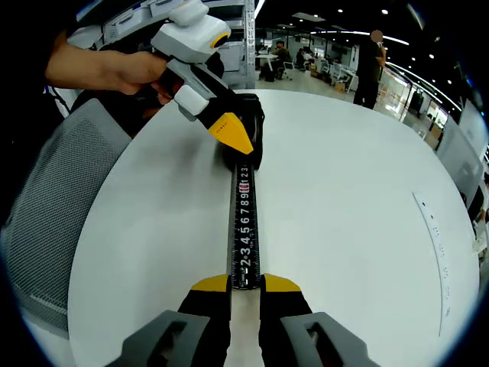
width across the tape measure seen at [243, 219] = 2.3cm
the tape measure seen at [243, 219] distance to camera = 13.9cm
